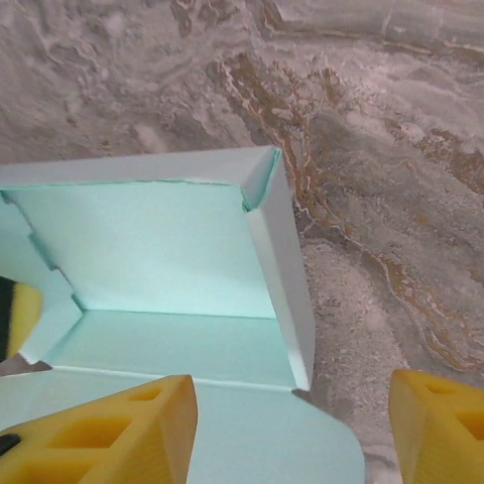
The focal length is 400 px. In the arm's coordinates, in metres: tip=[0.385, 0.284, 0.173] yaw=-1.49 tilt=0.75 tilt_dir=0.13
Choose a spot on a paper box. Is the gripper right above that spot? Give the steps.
Paper box: pixel (157, 253)
Where the gripper would land: (302, 380)
Error right in the image ≈ -0.068 m
Error up in the image ≈ 0.060 m
Image right, in the arm's axes = (cos(yaw), sin(yaw)) = (cos(-1.49), sin(-1.49)) = (0.081, -0.997)
Image up, in the arm's axes = (-sin(yaw), cos(yaw)) = (0.997, 0.081)
Move = error right × image right + error up × image up = -0.068 × (0.081, -0.997) + 0.060 × (0.997, 0.081) = (0.054, 0.073) m
Target = tip + move = (0.385, 0.284) + (0.054, 0.073) = (0.439, 0.357) m
Length of the move = √(0.054² + 0.073²) = 0.091 m
Lined up (within 0.02 m)? 0.091 ≥ 0.02, so no
